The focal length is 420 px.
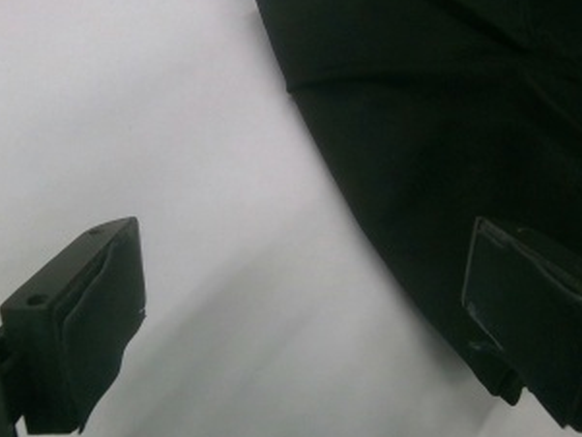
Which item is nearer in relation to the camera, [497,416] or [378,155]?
[497,416]

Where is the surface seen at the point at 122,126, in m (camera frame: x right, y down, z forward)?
(-0.067, -0.037, 0.162)

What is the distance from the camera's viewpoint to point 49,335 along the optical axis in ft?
0.20

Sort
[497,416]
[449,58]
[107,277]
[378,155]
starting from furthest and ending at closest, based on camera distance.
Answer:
[449,58] → [378,155] → [497,416] → [107,277]

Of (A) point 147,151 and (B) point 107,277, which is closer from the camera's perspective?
(B) point 107,277

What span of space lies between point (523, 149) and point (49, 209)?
0.620 feet

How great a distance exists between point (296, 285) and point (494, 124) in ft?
0.37

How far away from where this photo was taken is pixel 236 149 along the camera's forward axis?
0.17m

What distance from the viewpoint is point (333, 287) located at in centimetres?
14.7

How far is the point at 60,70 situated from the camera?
16.8cm

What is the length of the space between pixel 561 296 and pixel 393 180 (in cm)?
9.5

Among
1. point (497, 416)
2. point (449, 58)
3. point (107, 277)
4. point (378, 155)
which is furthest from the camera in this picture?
point (449, 58)

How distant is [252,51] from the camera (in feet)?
0.62

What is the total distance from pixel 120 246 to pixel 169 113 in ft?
0.32

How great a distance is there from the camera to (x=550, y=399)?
0.07 metres

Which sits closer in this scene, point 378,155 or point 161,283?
point 161,283

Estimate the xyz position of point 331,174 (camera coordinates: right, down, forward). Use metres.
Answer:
(0.016, -0.017, 0.166)

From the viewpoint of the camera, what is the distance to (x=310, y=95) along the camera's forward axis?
6.86 inches

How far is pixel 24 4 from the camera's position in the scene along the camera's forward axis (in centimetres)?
18.0

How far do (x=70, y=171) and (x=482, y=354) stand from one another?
0.15 metres

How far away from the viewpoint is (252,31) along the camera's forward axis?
19.3 centimetres

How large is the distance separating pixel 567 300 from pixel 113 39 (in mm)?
189

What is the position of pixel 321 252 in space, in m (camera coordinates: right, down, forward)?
(0.011, 0.012, 0.152)
